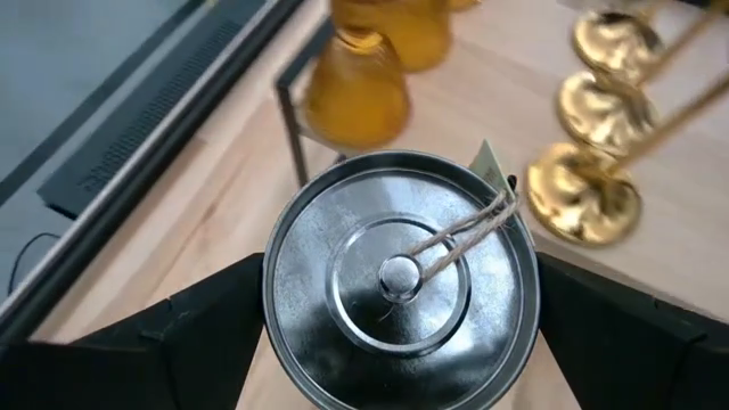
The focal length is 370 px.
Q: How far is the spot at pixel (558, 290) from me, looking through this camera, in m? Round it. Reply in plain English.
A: From the lens, the spot at pixel (558, 290) is about 0.09 meters away.
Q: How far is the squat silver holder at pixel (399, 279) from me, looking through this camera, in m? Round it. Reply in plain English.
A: From the lens, the squat silver holder at pixel (399, 279) is about 0.09 meters away.
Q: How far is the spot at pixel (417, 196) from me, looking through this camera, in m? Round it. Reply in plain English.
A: From the lens, the spot at pixel (417, 196) is about 0.11 meters away.
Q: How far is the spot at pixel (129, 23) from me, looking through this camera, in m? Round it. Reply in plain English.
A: From the lens, the spot at pixel (129, 23) is about 1.58 meters away.
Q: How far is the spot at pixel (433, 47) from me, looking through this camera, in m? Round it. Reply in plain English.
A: From the lens, the spot at pixel (433, 47) is about 0.24 meters away.
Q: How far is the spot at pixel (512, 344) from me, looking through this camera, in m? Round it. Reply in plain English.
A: From the lens, the spot at pixel (512, 344) is about 0.10 meters away.
